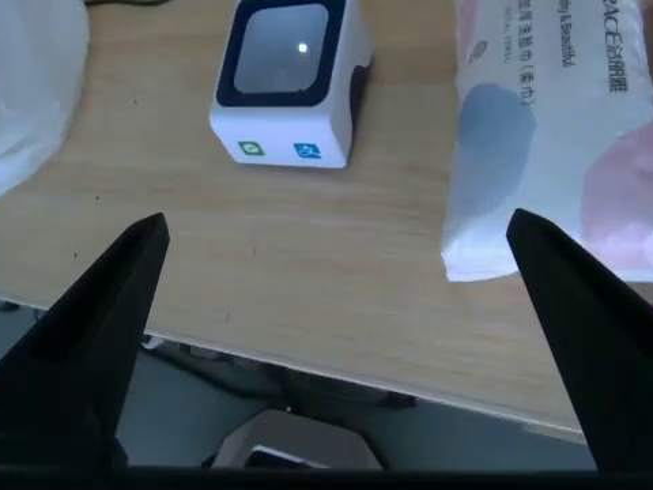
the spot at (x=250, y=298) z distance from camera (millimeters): 317
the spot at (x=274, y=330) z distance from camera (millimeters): 304
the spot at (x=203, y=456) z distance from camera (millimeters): 1209
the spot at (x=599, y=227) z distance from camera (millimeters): 195
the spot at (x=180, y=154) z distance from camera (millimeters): 388
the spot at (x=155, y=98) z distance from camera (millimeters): 426
